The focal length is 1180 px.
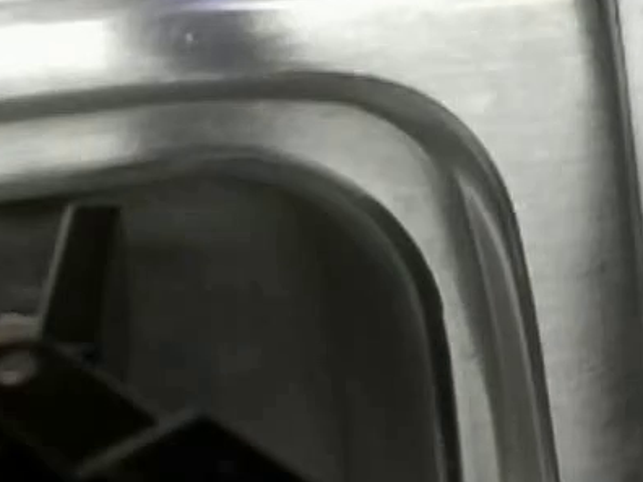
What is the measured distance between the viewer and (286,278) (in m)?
0.311

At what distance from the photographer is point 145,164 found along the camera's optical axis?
267 mm

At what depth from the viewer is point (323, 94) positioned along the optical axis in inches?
10.57

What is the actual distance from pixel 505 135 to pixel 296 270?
66 millimetres

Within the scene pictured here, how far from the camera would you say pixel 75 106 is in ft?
0.841

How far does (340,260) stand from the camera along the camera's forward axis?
11.65 inches

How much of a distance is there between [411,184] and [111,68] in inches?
2.96

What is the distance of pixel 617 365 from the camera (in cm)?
29.6

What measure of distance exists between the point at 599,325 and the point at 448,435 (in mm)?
45

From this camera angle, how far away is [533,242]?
28.5 centimetres

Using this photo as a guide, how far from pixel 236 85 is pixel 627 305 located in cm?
10.9

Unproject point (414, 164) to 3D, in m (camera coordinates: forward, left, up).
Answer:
(0.279, -0.021, 0.018)

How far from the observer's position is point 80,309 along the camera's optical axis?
0.417 ft

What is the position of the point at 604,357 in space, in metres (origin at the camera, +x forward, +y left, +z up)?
(0.295, -0.067, -0.027)

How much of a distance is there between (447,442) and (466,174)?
0.222ft

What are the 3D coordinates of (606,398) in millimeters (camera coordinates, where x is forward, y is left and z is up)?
(297, -68, -37)

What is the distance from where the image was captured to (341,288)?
0.989 ft

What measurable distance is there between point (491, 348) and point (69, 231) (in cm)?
16.4
